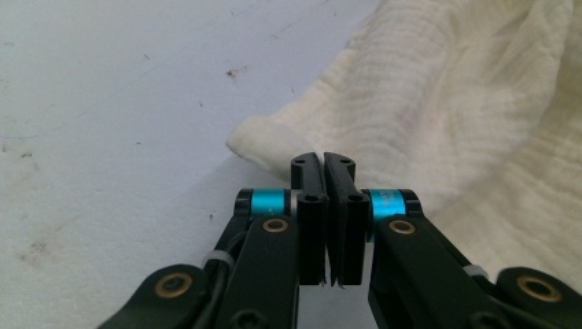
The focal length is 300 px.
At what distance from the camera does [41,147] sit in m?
0.155

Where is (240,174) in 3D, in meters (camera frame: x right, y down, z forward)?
(-0.024, 0.005, 0.145)

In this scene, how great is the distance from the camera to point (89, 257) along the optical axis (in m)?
0.127

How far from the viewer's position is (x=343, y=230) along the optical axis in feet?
0.253

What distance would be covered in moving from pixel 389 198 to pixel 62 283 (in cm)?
13.5

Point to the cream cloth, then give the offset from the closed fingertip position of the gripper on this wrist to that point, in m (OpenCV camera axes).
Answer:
(441, 115), offset (0.059, -0.030, 0.022)

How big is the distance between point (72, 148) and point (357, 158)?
5.73 inches

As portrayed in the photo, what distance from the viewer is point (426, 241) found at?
0.065 meters

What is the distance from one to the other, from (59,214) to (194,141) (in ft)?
0.227

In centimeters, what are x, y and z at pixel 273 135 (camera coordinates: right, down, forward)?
(-0.8, -1.3, 12.9)

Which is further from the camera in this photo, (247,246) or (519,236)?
(519,236)

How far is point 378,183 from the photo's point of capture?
109 mm

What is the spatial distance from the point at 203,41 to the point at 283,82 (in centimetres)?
6.4

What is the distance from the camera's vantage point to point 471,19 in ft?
0.563

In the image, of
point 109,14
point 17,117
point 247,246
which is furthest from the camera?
point 109,14

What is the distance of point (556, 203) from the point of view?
110 millimetres

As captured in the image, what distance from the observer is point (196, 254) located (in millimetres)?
127

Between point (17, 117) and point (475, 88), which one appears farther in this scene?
point (17, 117)
